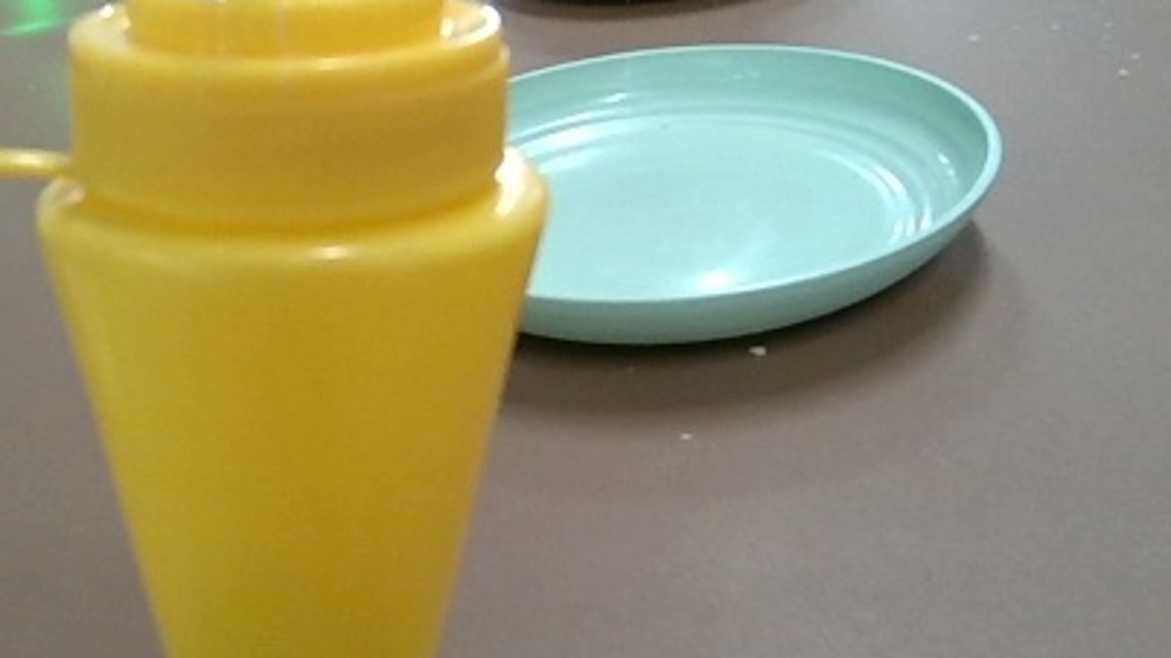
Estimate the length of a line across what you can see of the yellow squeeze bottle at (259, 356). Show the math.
Physical size ≈ 3.3 cm
Opposite edges: (95, 401), (522, 285)
Size in pixels = √((522 - 95)² + (401 - 285)²) = 442 px
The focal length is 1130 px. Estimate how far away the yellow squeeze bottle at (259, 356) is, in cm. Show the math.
Distance = focal length × physical size / size in pixels = 1130 × 3.3 / 442 = 8.4 cm
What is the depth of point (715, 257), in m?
0.34
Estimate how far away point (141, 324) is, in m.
0.08
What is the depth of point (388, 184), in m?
0.08
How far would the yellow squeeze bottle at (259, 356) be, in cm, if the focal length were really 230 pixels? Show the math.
Distance = focal length × physical size / size in pixels = 230 × 3.3 / 442 = 1.7 cm
